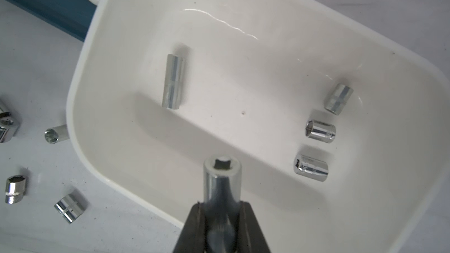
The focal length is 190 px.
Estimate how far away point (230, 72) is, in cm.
18.3
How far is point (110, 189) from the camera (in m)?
0.210
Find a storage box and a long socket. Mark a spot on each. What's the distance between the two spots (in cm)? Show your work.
Storage box: at (235, 78), depth ≈ 18.3 cm
Long socket: at (174, 81), depth ≈ 17.9 cm
Gap across the image ≈ 5.9 cm
Depth gap = 18.3 − 17.9 = 0.4 cm
Straight-line distance = √(gap across the image² + depth gap²) = √(5.9² + 0.4²) = 5.9 cm
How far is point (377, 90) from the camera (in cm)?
16.8
